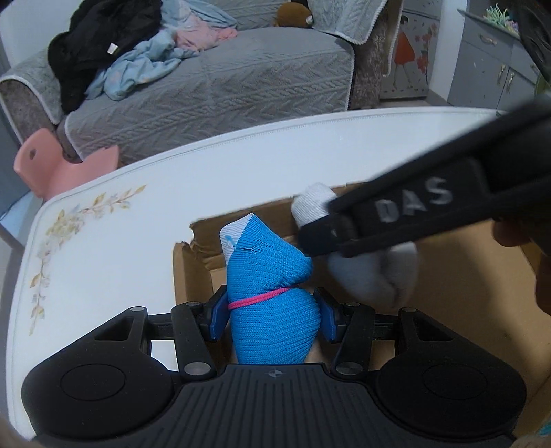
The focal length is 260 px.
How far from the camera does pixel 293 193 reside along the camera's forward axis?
0.764 feet

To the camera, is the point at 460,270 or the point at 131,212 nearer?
the point at 460,270

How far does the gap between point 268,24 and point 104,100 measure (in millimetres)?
828

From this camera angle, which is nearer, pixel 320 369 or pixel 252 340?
pixel 320 369

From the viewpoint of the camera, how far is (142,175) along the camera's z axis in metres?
0.27

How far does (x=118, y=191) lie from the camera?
25.9 cm

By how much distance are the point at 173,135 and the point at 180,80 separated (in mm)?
202

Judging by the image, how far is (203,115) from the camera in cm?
79.1

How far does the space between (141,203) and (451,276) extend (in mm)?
296

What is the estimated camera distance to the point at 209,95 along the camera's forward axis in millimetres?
744

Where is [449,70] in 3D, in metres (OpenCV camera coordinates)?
(0.933, -0.873, 0.922)

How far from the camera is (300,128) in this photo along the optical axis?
294 millimetres

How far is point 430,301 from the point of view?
158 mm

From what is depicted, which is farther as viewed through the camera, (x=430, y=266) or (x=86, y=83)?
(x=86, y=83)

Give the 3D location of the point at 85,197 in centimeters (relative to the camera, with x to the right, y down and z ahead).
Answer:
(-24.0, -4.6, 26.0)

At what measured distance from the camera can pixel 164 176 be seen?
263 millimetres

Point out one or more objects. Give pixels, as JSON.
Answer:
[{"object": "grey cabinet", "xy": [489, 69]}, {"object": "open cardboard box", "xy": [193, 269]}]

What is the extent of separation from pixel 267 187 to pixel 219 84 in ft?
2.23
